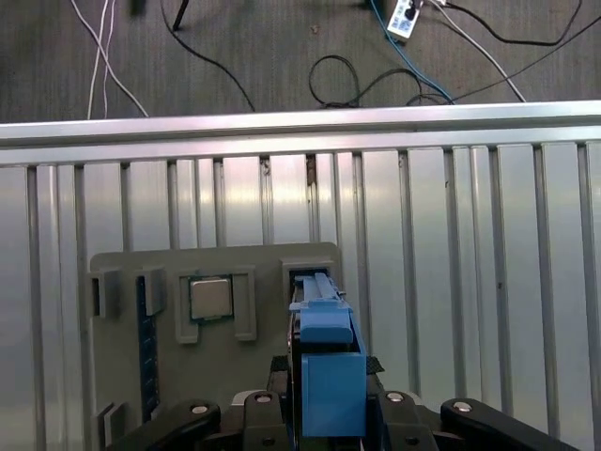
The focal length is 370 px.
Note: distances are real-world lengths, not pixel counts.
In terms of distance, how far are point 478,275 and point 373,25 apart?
109.8 centimetres

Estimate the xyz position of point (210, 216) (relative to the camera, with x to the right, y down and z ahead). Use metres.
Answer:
(-0.075, -0.011, 0.319)

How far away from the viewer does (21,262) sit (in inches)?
12.42

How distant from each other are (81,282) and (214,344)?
127mm

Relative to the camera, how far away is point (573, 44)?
1196 millimetres

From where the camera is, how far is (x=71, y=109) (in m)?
1.166

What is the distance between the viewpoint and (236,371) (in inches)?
12.08

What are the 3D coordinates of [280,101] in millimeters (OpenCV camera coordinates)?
(-56, -405, 1171)

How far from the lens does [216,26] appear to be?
117.1 cm

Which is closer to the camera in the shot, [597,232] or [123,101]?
[597,232]

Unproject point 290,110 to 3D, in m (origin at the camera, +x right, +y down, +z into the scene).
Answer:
(-0.024, -0.375, 1.173)

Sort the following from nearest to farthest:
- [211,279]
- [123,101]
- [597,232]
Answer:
1. [211,279]
2. [597,232]
3. [123,101]

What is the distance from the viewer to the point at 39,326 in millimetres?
315

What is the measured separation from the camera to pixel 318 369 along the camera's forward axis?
11.9 cm

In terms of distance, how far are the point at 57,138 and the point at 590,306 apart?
1.590ft

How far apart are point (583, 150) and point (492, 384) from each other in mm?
222

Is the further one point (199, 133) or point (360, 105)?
point (360, 105)

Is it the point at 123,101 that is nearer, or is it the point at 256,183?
the point at 256,183

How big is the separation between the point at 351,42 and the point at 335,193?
1.029 m

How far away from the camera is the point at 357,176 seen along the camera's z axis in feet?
1.061

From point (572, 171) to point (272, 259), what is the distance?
0.274 metres

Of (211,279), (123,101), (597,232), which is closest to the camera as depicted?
(211,279)

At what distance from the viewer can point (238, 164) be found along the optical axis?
1.053 ft
